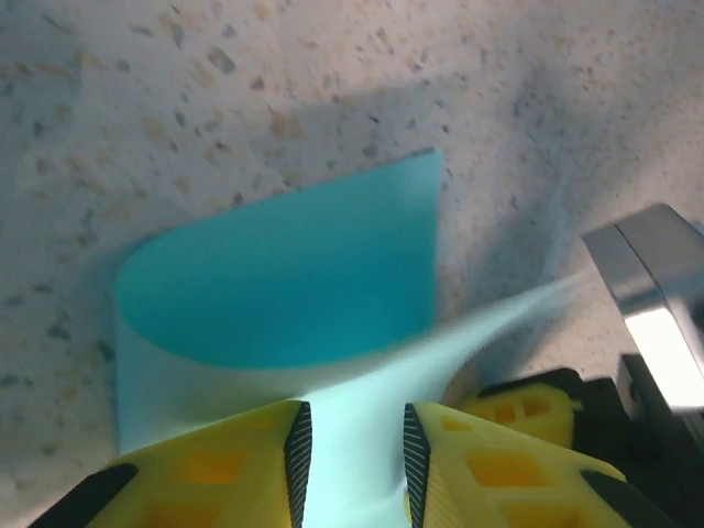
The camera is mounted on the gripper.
How far off is pixel <435, 106> from whoever took this picture? About 4.4 inches.
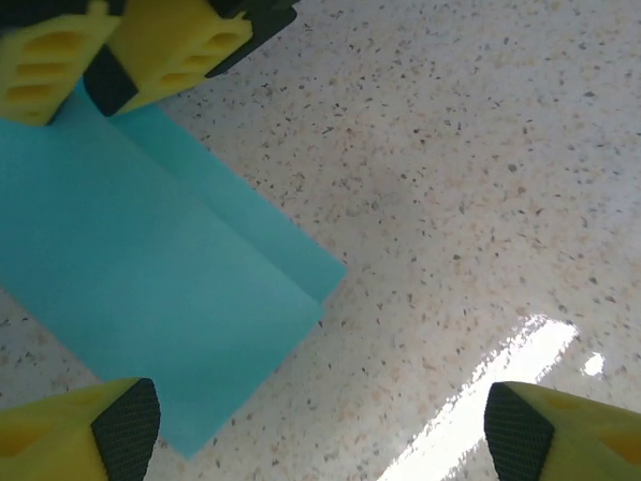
How far off is pixel <121, 10> from whoever took this picture? About 3.1 inches.
